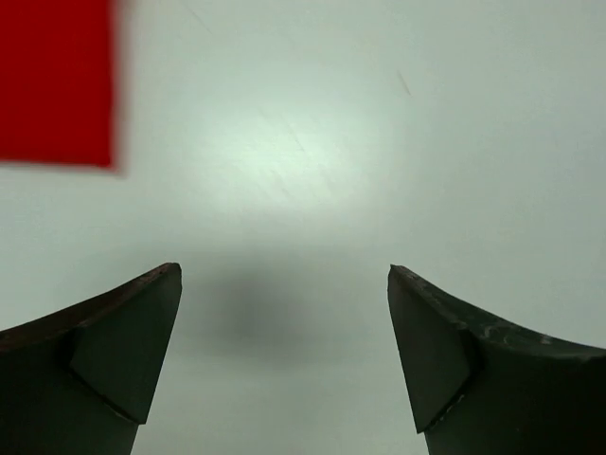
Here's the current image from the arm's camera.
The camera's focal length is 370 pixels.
* **the spot at column 517, row 427 depth (from camera):** 6.5 cm.
* **sensor-to-spot at column 25, row 59 distance:** 29.9 cm.
* **depth reading for the spot at column 512, row 397:** 6.2 cm.
* **distance from camera to the spot at column 123, row 220:** 31.5 cm.
* **more distant: the spot at column 131, row 360 or the spot at column 32, row 35:** The spot at column 32, row 35.
